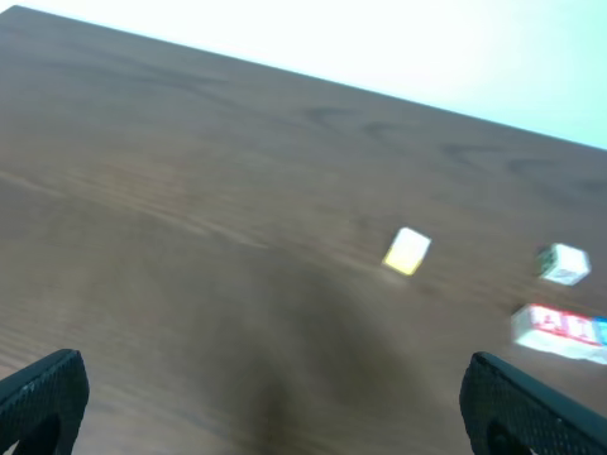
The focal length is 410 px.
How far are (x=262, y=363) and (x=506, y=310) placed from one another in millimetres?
256

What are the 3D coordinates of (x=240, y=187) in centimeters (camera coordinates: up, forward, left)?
(4.6, 46.7, 7.3)

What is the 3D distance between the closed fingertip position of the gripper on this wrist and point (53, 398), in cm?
4.5

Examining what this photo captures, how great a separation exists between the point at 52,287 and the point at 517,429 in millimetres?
378

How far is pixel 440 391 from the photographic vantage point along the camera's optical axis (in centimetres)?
36.3

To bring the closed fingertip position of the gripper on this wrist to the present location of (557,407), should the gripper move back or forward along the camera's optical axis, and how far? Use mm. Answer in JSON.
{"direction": "back", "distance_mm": 24}

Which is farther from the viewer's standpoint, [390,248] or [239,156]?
[239,156]

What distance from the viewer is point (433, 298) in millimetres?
422

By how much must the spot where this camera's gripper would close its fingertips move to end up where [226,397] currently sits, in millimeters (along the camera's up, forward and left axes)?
(-102, 227, 53)

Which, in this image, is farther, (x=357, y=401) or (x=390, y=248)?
(x=390, y=248)

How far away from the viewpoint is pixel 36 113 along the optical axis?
1.583 ft

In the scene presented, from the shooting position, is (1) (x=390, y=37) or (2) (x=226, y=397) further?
(1) (x=390, y=37)

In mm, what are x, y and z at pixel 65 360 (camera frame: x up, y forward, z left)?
(-28, 83, 51)

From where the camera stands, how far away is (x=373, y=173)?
0.525m

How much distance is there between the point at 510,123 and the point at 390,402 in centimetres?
50.8

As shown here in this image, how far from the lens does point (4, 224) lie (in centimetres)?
37.8

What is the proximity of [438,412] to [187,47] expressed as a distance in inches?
23.81

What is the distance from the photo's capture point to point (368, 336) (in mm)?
381

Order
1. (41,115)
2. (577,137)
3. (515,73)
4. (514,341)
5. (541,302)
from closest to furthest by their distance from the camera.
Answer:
(514,341)
(541,302)
(41,115)
(515,73)
(577,137)

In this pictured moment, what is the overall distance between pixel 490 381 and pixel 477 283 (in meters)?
0.387

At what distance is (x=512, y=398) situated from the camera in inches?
3.12

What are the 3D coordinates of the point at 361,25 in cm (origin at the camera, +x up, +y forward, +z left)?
(28.8, 59.2, -8.1)

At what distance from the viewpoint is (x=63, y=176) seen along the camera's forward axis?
428 millimetres

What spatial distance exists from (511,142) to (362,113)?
22.5 centimetres

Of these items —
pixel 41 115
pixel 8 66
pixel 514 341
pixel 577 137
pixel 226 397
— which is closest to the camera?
pixel 226 397

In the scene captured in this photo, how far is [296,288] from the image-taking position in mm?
398

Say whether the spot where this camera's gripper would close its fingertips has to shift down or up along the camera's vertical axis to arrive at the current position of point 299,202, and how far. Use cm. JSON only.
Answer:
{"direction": "up", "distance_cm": 6.2}
